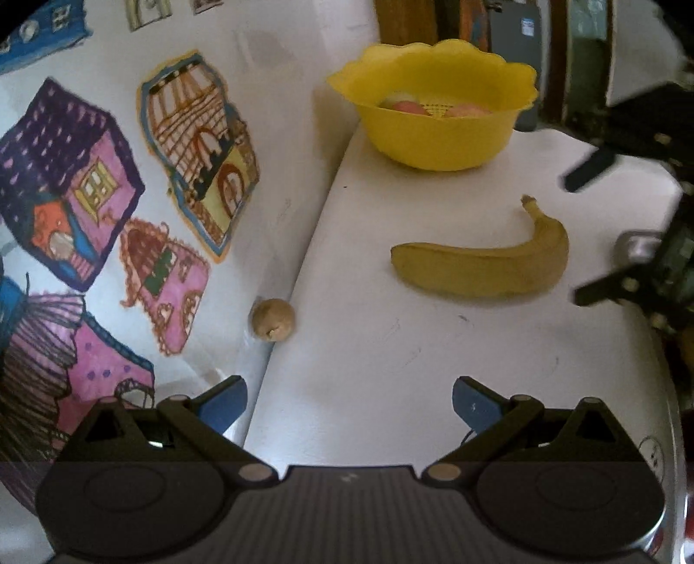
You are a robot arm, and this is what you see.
Not the pixel distance, the real one: how far is the banana at pixel (482, 264) from the point at (250, 228), in centimetres? About 15.0 cm apart.
Hey, which is nearer the camera, the point at (122, 419) or the banana at pixel (482, 264)? The point at (122, 419) is closer to the camera.
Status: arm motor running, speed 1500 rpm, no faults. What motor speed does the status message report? 1500 rpm
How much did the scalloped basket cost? Can't tell from the photo.
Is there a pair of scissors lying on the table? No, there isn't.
Distance of the point at (464, 464) from the lens, in centimetres? It's about 6.0 cm away.
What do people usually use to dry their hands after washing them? A towel.
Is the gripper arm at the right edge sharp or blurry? It's blurry.
